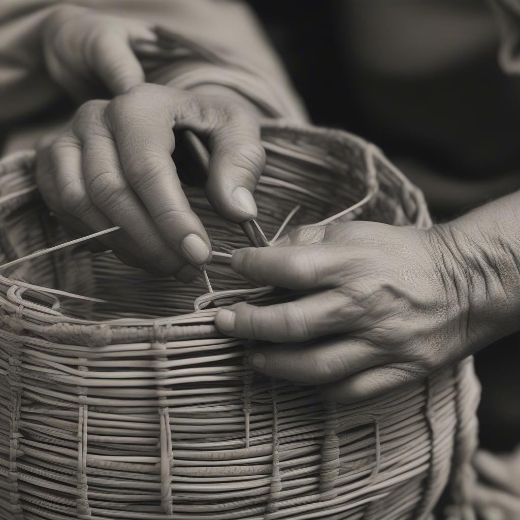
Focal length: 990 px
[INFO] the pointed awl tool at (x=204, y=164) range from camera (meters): 0.496
